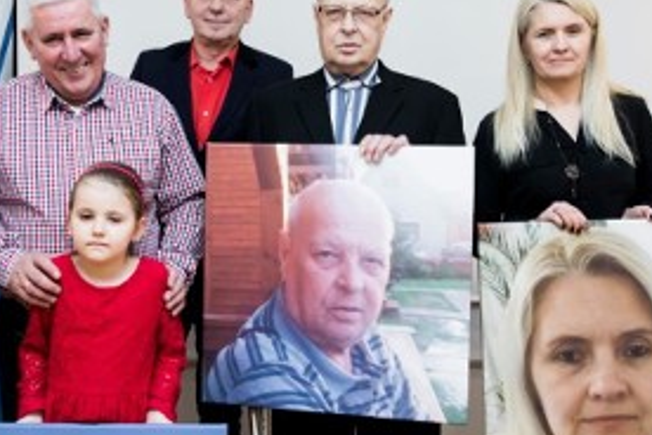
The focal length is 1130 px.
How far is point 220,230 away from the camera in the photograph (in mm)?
2350

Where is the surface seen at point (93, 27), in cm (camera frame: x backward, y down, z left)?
(-237, -39, 48)

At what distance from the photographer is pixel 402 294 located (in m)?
2.31

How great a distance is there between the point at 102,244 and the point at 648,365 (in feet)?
3.83

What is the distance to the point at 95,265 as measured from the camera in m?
2.22

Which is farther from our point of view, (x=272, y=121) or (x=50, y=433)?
(x=272, y=121)

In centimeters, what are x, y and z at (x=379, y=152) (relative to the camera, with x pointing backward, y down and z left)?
(-230, -13, -11)

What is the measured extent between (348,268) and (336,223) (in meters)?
0.09

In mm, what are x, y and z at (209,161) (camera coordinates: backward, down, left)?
(-2344, -113, 240)

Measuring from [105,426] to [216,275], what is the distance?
0.42 m

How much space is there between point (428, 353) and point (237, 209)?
0.49 m

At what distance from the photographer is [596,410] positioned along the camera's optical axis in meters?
2.40

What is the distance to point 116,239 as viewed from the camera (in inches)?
86.0

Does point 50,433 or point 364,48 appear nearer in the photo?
point 50,433

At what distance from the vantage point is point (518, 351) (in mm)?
2430

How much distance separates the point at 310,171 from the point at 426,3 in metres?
2.02

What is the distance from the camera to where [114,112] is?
2449 millimetres

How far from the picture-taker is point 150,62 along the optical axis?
3.26 meters

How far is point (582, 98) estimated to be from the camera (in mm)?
2499

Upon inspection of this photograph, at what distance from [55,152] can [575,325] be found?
1.16m
